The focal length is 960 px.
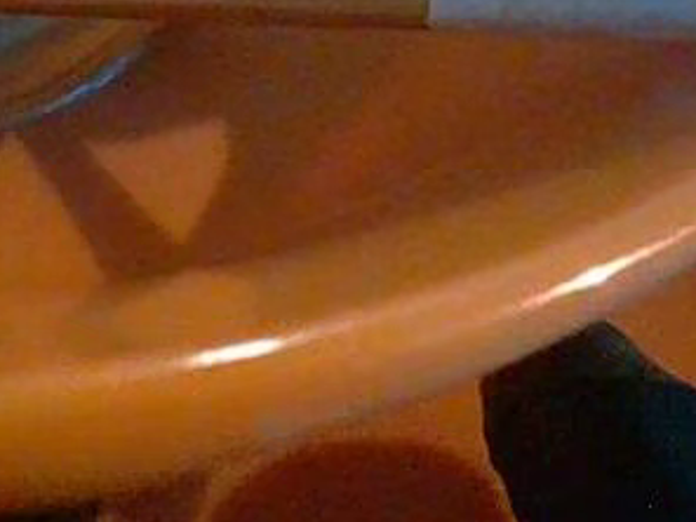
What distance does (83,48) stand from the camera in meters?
0.123

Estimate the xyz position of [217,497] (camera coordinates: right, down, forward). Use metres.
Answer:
(-0.014, 0.025, 0.100)

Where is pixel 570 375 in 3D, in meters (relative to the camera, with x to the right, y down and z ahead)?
(0.018, 0.010, 0.082)

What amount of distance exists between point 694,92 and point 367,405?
3.1 cm

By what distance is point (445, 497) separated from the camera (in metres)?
0.100

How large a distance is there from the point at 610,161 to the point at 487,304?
1.5cm

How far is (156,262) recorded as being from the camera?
0.114m

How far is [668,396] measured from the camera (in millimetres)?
76

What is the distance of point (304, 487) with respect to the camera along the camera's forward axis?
102 mm

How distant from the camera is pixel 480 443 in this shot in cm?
10.4

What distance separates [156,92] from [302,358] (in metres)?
0.083

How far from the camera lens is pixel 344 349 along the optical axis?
0.049 meters

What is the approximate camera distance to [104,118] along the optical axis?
0.121 m

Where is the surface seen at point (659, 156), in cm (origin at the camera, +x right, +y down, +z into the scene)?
(1.8, -0.6, 5.8)

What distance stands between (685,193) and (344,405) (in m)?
0.023

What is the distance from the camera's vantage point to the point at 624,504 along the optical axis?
2.80 inches
